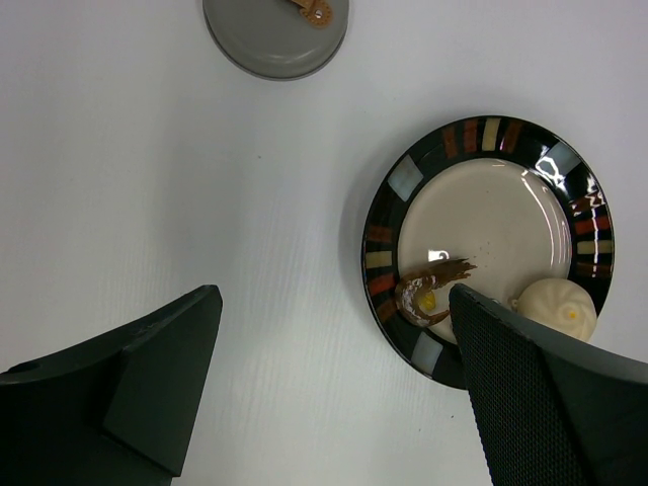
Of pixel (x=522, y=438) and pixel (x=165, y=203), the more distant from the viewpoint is pixel (x=165, y=203).
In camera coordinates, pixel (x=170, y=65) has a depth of 29.3 cm.
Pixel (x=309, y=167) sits 31.4 cm from the camera.
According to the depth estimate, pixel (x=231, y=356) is 31.2 cm from the camera.
